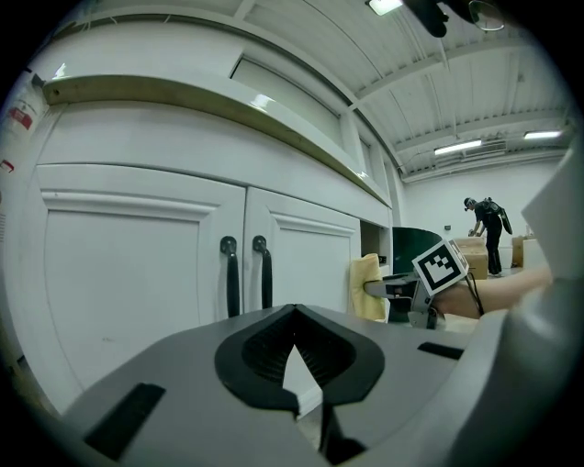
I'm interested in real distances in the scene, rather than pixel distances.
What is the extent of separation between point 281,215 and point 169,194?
0.14m

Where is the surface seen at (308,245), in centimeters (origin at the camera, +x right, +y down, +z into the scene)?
(2.6, 2.0, 22.5)

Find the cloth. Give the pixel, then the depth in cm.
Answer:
[363,300], 27.4 cm

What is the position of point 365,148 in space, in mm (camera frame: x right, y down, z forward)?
(1466, -1704, 2315)

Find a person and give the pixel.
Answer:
(490, 232)

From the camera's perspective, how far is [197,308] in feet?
0.39

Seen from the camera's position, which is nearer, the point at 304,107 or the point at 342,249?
the point at 342,249

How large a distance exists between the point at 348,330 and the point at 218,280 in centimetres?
13.2

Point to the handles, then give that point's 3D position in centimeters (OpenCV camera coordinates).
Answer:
[232, 275], at (-5.8, 4.2, 12.7)

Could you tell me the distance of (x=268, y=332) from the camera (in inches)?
2.89

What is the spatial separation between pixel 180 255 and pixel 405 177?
17.296ft

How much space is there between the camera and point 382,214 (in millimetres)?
476

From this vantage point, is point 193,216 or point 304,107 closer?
point 193,216

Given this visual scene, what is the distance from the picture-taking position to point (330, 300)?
25.0cm

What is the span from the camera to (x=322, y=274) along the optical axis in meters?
0.24

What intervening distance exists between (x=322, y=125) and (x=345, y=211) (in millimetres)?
1743

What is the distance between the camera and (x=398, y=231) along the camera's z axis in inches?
26.68

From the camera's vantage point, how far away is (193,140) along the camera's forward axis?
124 mm

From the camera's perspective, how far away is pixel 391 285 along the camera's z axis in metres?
0.22

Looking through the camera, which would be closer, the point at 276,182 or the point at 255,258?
the point at 255,258
